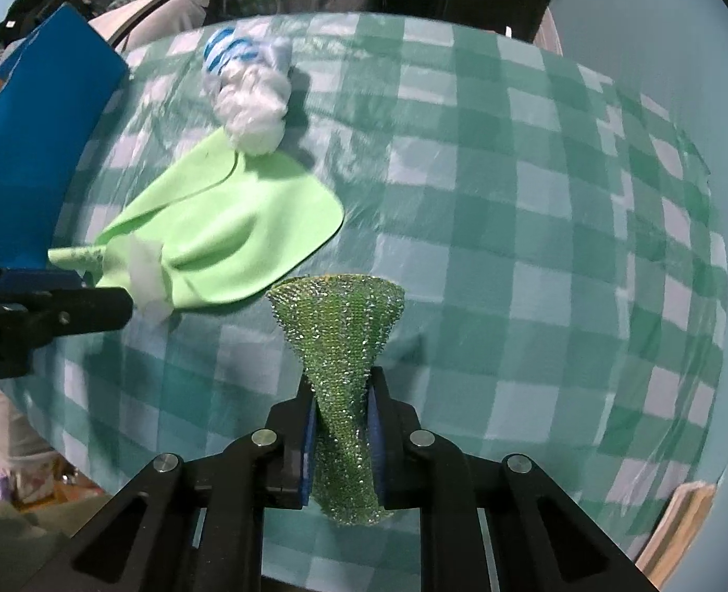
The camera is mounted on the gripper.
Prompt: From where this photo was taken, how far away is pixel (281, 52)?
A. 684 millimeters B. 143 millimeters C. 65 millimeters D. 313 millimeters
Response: B. 143 millimeters

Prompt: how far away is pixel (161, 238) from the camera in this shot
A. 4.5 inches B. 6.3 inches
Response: B. 6.3 inches

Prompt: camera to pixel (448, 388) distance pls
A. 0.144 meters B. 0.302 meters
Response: A. 0.144 meters

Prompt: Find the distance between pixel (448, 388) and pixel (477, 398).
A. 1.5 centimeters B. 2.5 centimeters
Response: A. 1.5 centimeters

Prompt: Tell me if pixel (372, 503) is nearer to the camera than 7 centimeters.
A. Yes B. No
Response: B. No

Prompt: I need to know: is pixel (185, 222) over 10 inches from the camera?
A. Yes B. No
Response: B. No

